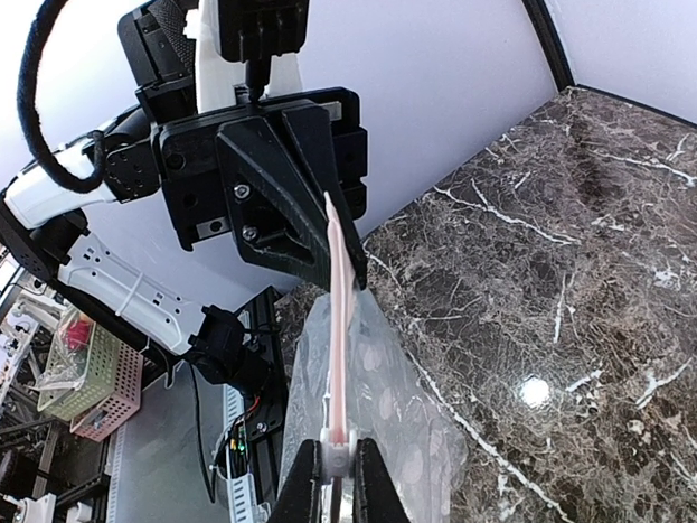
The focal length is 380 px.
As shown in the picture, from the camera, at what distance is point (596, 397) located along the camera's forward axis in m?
0.28

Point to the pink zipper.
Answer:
(338, 316)

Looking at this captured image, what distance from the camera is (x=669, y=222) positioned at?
33.2cm

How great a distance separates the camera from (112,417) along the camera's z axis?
69.0 cm

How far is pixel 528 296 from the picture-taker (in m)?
0.40

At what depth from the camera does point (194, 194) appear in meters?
0.16

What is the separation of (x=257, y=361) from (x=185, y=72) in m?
0.43

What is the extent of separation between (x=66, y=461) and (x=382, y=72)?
11.678 feet

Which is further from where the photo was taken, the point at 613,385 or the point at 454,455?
the point at 454,455

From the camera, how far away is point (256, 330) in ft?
2.05

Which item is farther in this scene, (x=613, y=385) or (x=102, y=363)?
(x=102, y=363)

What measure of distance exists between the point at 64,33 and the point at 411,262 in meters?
0.64

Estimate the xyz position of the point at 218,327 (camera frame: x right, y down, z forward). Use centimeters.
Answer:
(-16.9, 8.7, 47.7)

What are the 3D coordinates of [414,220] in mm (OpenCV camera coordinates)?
(107, -67, 612)

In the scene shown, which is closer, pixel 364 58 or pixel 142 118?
pixel 142 118

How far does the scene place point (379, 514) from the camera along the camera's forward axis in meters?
0.06

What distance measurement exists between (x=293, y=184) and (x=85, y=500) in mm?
919

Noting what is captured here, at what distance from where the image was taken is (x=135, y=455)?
0.61 m
